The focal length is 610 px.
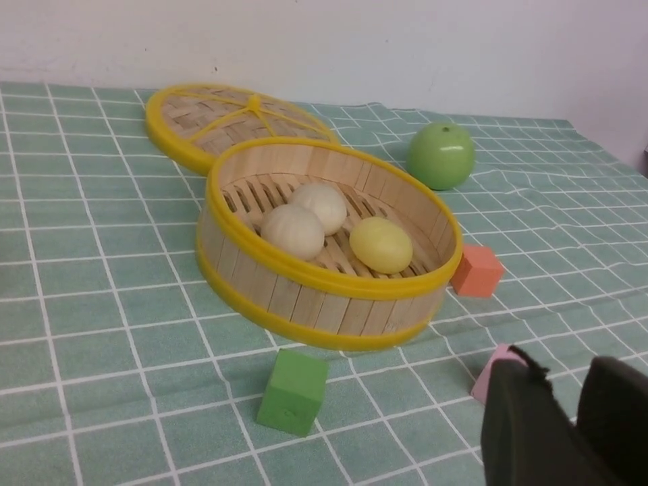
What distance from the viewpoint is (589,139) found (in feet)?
3.647

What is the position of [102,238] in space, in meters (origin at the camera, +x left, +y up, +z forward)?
(0.173, 0.003, 0.479)

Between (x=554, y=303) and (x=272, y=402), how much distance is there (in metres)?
0.342

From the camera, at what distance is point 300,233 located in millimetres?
463

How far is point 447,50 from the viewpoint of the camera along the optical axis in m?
0.913

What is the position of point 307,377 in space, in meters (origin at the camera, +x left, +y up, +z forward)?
(0.010, -0.083, 0.373)

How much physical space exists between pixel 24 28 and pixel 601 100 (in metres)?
0.984

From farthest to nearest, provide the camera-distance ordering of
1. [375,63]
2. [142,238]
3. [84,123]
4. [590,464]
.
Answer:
1. [375,63]
2. [84,123]
3. [142,238]
4. [590,464]

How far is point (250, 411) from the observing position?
1.258 ft

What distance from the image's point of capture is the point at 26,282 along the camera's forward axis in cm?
41.8

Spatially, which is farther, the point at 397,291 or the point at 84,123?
the point at 84,123

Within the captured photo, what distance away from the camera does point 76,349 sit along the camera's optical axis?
383 mm

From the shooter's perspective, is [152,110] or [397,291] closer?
[397,291]

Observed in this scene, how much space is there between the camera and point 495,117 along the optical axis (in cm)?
105.5

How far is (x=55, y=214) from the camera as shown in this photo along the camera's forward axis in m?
0.485

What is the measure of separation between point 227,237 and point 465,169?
14.80 inches

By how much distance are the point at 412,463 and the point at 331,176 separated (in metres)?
0.308

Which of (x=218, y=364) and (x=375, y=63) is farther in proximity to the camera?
(x=375, y=63)

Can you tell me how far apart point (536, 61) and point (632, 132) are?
39.2 centimetres

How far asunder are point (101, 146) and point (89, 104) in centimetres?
9.4

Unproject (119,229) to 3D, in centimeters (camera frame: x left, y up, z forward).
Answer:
(16.6, 1.1, 49.5)

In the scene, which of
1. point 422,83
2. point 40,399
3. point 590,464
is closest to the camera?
point 590,464

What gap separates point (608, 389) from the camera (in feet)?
0.335
